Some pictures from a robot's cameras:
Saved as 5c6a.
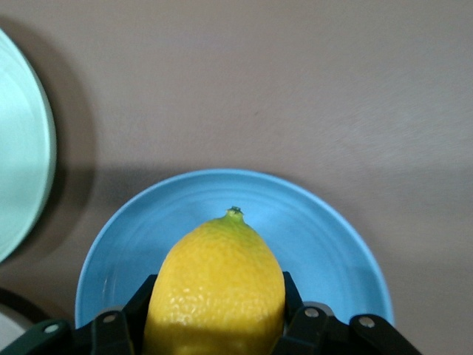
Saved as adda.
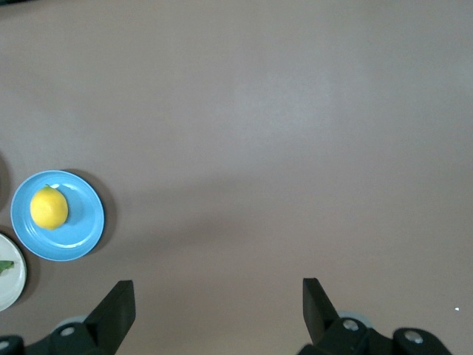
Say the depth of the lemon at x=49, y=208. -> 22.3 in
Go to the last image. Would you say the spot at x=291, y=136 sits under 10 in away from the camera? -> no
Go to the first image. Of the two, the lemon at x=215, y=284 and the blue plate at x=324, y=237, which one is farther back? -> the blue plate
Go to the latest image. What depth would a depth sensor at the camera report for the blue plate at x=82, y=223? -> 24.3 in
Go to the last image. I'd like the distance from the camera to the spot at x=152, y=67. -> 23.0 in
